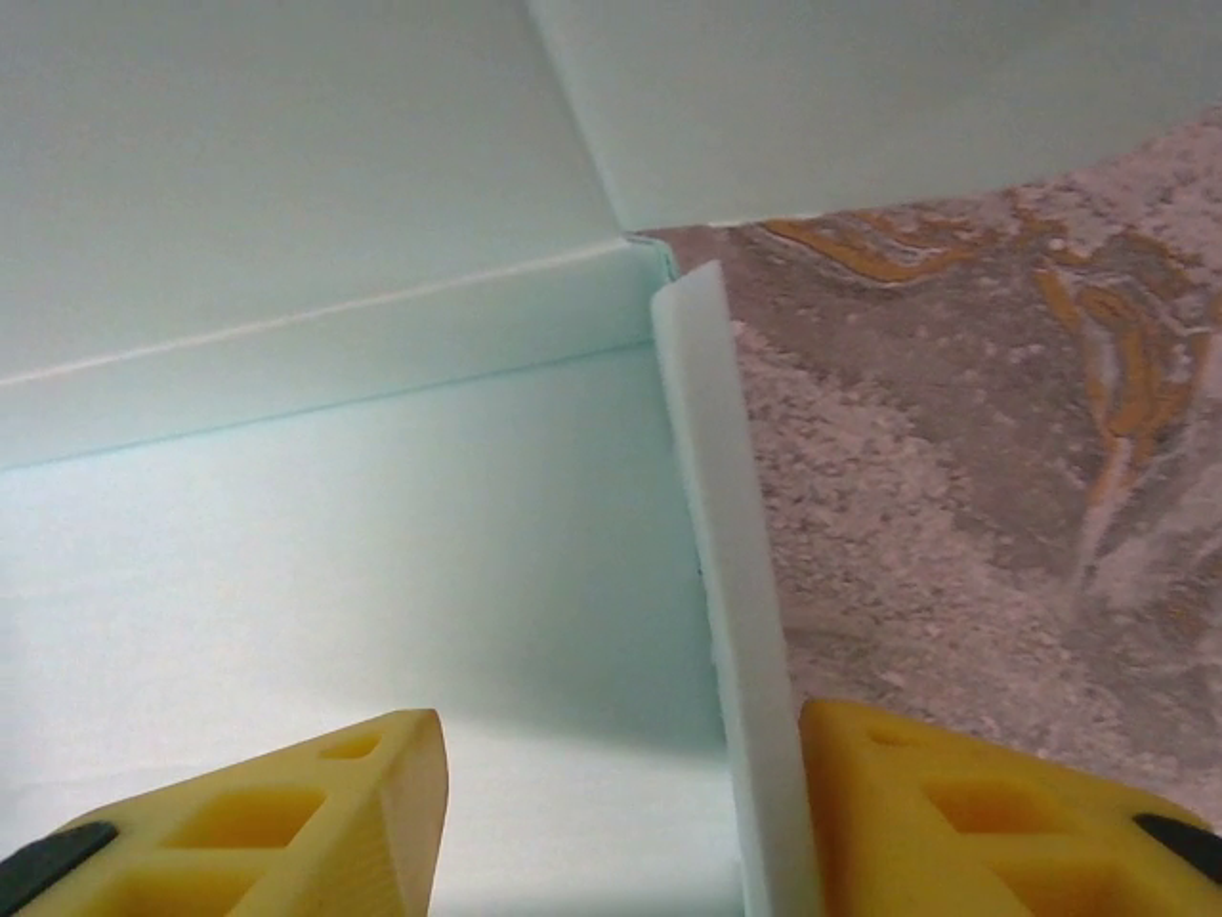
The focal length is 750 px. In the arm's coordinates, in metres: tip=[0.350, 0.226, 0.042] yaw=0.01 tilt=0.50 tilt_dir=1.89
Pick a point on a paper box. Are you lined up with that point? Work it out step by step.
Paper box: pixel (371, 434)
Going straight down, the gripper lands at: (646, 689)
Error right in the image ≈ -0.046 m
Error up in the image ≈ 0.041 m
Image right, in the arm's axes = (cos(yaw), sin(yaw)) = (cos(0.01), sin(0.01)) = (1.000, 0.010)
Image up, in the arm's axes = (-sin(yaw), cos(yaw)) = (-0.010, 1.000)
Move = error right * image right + error up * image up = -0.046 * (1.000, 0.010) + 0.041 * (-0.010, 1.000) = (-0.046, 0.041) m
Goal = tip + move = (0.350, 0.226) + (-0.046, 0.041) = (0.304, 0.267) m
Distance to move = sqrt((-0.046)^2 + 0.041^2) = 0.062 m
Lined up (within 0.02 m)? 0.062 >= 0.02, so no
